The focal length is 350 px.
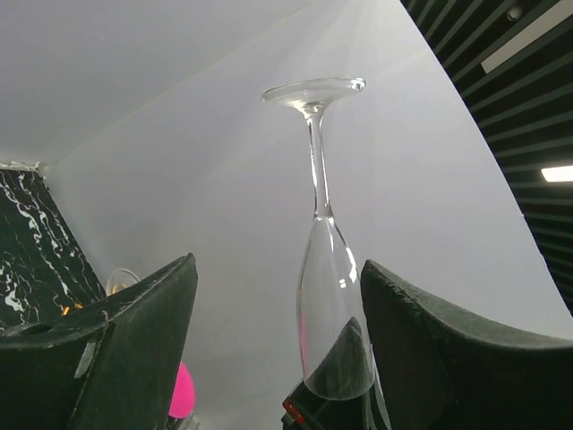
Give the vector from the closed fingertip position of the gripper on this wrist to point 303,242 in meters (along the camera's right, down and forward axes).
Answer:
(0.056, 0.040, 0.681)

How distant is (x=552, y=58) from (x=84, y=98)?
7.768ft

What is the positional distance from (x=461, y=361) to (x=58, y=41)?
72.1 cm

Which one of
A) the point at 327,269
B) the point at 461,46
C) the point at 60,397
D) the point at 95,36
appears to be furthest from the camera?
the point at 461,46

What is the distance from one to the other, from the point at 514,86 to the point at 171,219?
2441 millimetres

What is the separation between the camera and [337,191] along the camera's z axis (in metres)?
0.806

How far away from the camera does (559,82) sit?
1.967 meters

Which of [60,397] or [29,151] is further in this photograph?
[29,151]

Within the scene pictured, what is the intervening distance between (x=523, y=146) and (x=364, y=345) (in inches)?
112.88

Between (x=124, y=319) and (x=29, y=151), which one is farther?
(x=29, y=151)

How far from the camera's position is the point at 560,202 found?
242.9 centimetres

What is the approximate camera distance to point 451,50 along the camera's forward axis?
2749 mm

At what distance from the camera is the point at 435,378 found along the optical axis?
0.240 feet

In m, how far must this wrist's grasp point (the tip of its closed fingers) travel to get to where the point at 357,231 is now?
0.682

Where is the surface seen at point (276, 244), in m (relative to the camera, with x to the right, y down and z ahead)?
(-0.009, 0.064, 0.842)

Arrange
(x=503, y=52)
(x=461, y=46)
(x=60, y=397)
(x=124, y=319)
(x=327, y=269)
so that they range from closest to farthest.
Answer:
(x=60, y=397) → (x=124, y=319) → (x=327, y=269) → (x=503, y=52) → (x=461, y=46)

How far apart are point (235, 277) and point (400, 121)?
53.0 cm

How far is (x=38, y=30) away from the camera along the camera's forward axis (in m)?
0.532

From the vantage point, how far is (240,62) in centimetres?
83.6

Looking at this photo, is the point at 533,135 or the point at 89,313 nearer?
the point at 89,313

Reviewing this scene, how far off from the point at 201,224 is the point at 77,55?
431mm

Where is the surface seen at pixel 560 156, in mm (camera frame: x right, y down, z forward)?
(1807, -393, 2237)

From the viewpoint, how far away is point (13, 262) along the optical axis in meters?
0.673

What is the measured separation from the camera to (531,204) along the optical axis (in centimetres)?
271.0

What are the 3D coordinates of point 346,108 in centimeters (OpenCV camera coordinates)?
(15.2, -24.6, 79.4)

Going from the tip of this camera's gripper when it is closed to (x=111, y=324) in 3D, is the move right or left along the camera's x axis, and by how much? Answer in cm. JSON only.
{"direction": "left", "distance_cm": 3.5}

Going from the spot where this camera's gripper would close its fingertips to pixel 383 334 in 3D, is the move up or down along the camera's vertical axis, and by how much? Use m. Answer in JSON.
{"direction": "down", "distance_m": 0.018}
